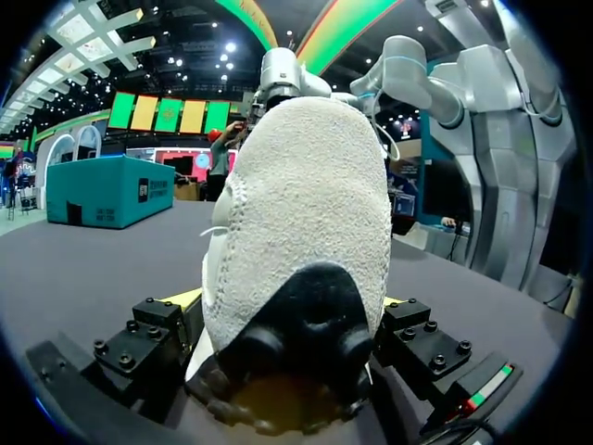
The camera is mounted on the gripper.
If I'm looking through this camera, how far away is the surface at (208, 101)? Roughly 169.1 inches from the viewpoint.
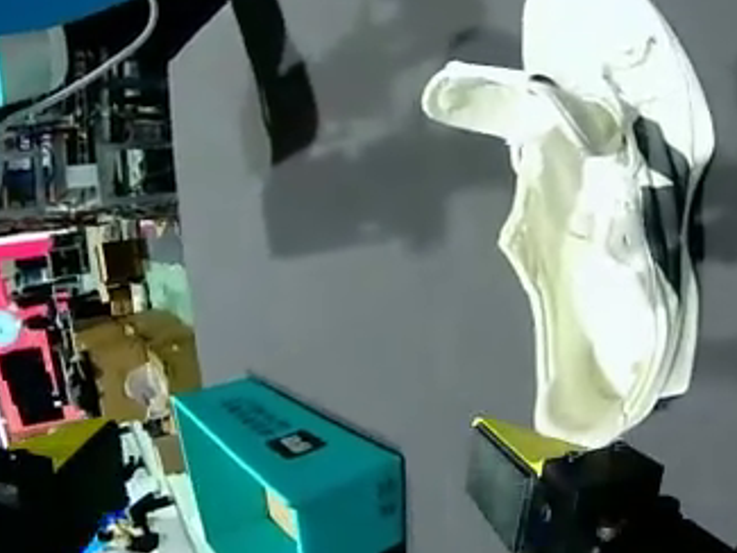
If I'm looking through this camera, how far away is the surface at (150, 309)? Roughly 161.2 inches from the viewpoint.
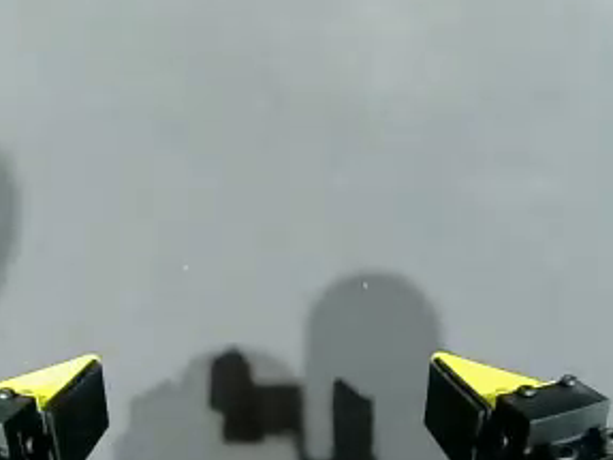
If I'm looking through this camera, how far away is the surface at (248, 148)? Roughly 10.6 inches from the viewpoint.
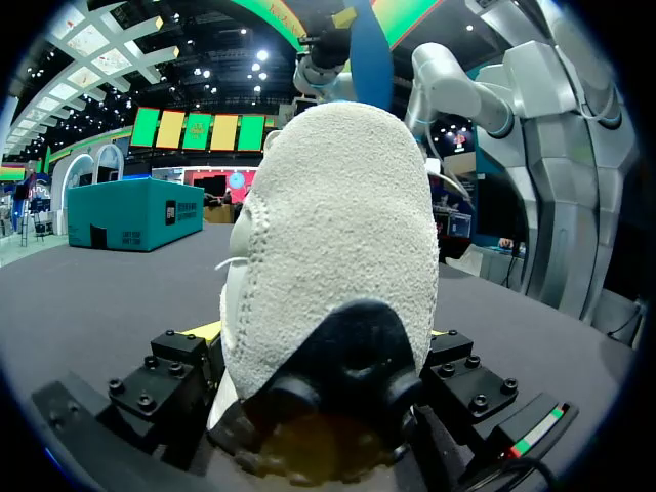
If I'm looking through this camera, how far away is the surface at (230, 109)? Roughly 169.5 inches from the viewpoint.
